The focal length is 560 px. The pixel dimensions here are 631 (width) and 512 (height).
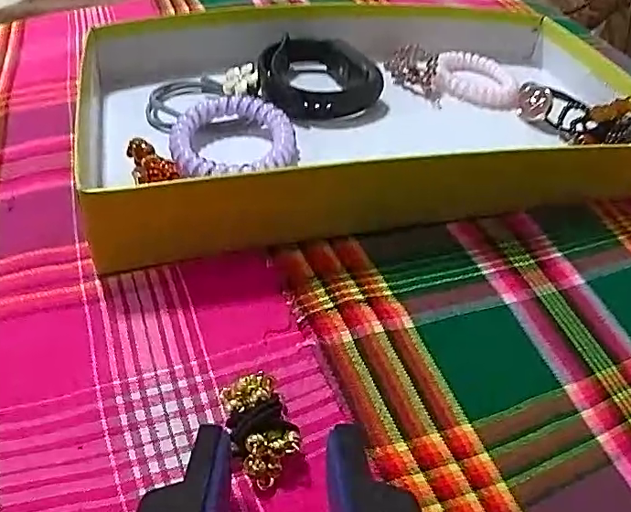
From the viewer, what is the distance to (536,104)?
27.3 centimetres

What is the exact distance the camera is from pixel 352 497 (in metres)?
0.09

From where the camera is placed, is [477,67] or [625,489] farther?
[477,67]

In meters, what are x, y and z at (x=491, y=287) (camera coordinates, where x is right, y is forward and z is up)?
(0.062, 0.190, -0.010)

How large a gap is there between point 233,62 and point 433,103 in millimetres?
107

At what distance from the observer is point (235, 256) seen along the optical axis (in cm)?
18.9

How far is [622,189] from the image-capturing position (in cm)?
23.2

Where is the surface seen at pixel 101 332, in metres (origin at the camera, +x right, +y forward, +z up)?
(-0.065, 0.161, -0.023)

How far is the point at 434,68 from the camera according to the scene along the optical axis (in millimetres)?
292

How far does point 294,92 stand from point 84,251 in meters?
0.12

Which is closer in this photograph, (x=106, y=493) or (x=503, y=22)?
(x=106, y=493)

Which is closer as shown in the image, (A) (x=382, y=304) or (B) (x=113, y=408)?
(B) (x=113, y=408)

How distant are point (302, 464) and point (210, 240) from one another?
3.13 inches

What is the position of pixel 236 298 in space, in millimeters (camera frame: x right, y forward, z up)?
(-25, 176, -13)

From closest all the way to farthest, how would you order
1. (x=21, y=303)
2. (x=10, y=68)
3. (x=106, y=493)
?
(x=106, y=493) → (x=21, y=303) → (x=10, y=68)

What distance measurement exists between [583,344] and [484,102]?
152 mm

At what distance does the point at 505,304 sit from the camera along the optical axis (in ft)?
0.61

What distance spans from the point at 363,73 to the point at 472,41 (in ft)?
0.35

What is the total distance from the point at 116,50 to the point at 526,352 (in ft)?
0.78

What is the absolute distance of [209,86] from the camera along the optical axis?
265mm

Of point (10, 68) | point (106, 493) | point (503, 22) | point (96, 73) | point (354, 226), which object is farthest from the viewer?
point (503, 22)

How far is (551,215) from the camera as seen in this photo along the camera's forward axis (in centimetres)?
22.4

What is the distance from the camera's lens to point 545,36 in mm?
330
